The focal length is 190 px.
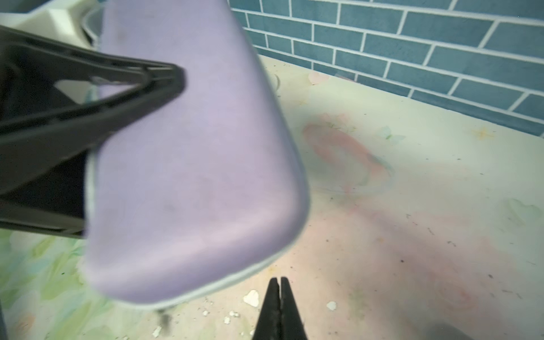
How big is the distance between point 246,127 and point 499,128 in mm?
496

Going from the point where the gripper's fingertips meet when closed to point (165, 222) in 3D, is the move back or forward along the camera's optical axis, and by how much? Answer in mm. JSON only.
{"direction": "back", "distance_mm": 31}

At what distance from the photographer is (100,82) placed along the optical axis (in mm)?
92

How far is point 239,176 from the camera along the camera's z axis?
6.7 cm

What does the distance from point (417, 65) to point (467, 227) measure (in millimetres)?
304

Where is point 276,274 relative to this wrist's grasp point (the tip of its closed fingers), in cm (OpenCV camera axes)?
(0.2, 7.5, 16.8)

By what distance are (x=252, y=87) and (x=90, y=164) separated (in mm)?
75

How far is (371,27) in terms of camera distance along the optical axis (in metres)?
0.39

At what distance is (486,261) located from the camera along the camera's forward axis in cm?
23.9

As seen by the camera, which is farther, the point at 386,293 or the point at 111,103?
the point at 386,293

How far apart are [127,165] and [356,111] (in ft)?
1.40

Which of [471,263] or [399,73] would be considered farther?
[399,73]

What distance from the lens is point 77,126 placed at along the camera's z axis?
0.07 meters

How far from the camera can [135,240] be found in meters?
0.06

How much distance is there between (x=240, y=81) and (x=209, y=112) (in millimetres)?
20

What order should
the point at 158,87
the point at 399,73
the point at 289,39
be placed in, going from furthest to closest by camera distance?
the point at 289,39
the point at 399,73
the point at 158,87

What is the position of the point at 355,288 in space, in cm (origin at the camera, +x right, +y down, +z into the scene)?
(10.2, 13.2, 24.3)

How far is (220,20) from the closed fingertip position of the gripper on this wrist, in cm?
13.7

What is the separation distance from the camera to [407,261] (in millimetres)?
251

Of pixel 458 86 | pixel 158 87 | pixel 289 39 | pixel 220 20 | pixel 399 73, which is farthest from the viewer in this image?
pixel 289 39

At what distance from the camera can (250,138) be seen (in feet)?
0.24

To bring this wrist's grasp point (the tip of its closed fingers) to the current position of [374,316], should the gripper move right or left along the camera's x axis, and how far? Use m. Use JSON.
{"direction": "right", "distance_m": 0.118}

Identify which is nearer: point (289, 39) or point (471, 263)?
point (471, 263)

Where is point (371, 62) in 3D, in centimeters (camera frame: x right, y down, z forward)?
(22.1, -24.1, 43.5)

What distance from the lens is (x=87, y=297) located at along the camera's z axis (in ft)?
0.91

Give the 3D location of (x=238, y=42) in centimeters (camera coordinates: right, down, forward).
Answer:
(-1.9, -6.5, 9.9)

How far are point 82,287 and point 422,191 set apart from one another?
538mm
